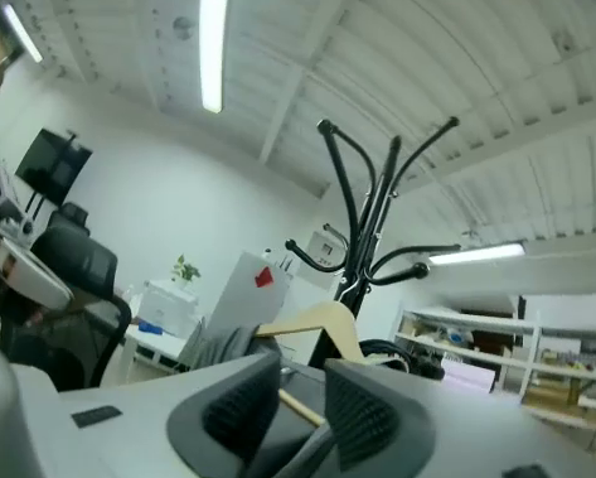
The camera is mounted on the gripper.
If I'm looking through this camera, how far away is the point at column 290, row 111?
177 cm.
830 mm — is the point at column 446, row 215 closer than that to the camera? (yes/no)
No.
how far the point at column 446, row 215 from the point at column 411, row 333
179 cm.
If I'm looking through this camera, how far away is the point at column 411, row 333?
242 cm.
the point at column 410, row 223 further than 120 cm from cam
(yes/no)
Yes.
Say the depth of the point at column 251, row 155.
239 cm.
